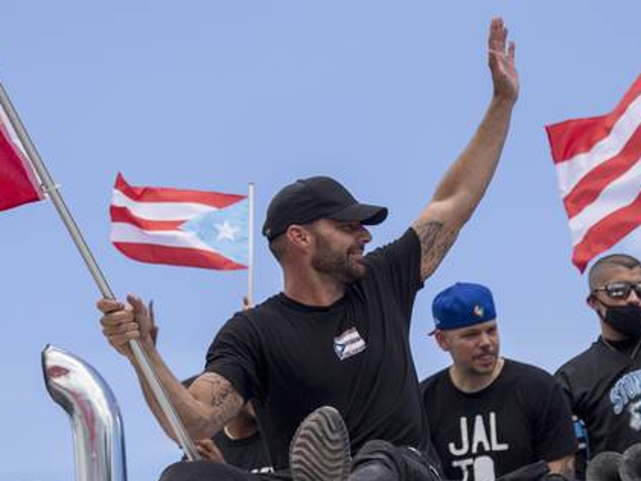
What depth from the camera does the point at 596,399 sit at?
8.83m

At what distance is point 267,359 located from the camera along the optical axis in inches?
277

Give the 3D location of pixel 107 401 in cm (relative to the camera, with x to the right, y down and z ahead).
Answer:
(-64, 49, 590)

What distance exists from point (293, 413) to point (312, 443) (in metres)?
2.40

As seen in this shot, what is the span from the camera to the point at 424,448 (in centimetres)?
690

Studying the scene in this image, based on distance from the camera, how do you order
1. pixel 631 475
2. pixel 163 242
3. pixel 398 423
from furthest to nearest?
pixel 163 242 > pixel 398 423 > pixel 631 475

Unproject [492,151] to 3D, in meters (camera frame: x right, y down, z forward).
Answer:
(0.71, -0.37, 7.94)

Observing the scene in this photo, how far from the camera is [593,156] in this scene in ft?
34.9

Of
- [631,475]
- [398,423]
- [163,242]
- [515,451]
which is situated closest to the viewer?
[631,475]

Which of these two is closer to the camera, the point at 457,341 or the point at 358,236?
the point at 358,236

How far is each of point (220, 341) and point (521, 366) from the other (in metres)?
1.98

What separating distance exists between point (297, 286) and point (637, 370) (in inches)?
86.1

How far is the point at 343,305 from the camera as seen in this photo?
7.20 metres

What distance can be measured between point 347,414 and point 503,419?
5.46 ft

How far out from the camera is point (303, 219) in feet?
23.8

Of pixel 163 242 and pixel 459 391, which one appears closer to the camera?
pixel 459 391

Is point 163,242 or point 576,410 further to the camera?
point 163,242

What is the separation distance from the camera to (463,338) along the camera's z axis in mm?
8550

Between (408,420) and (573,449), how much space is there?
1624 millimetres

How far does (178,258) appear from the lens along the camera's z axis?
537 inches

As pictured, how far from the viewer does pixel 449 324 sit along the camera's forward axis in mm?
8590

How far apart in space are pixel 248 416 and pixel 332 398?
2.36 metres

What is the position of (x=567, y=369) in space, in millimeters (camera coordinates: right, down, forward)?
(1160, 606, 9055)
